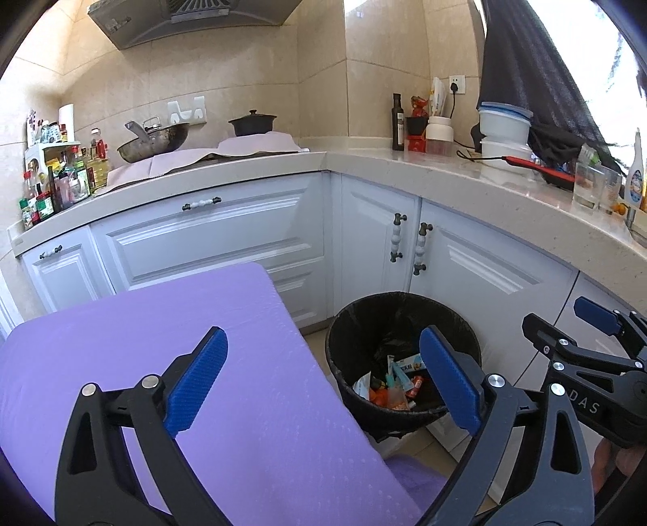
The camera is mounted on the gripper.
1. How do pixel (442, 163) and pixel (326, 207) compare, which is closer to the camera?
pixel (442, 163)
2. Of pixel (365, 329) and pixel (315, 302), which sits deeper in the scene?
pixel (315, 302)
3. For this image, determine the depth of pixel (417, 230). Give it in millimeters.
505 mm
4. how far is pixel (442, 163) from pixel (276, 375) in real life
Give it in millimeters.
557 mm
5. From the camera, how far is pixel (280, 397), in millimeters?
221 mm
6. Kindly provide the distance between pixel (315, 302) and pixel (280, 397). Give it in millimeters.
777 mm
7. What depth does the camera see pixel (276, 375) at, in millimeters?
246 mm
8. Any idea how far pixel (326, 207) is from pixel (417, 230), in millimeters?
399 mm
